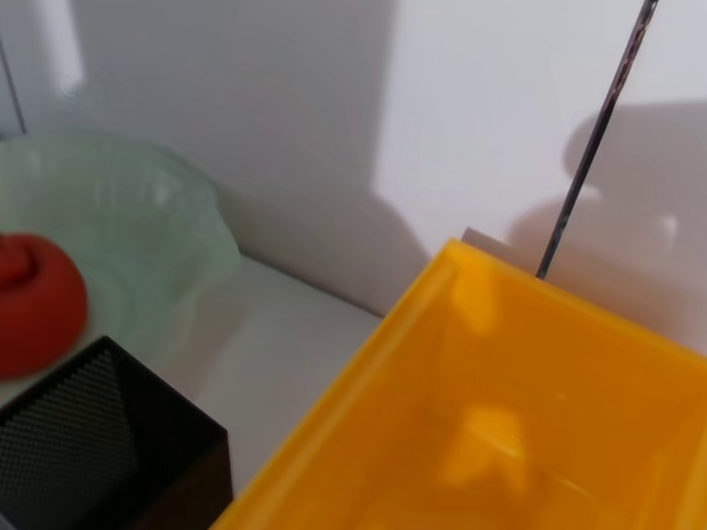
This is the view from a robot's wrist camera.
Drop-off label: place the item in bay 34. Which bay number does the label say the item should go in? The label says bay 34.
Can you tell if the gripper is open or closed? No, the gripper's state can't be made out clearly in this view.
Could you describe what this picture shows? A yellow-orange bin sits on a white surface near a pale green scalloped dish with a rounded red object, with a dark textured block-like shape at the lower left and shadows on the white wall behind.
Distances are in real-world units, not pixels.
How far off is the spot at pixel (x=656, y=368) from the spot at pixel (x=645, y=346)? 0.5 inches
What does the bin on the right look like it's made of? It looks like it's made of smooth, shiny plastic.
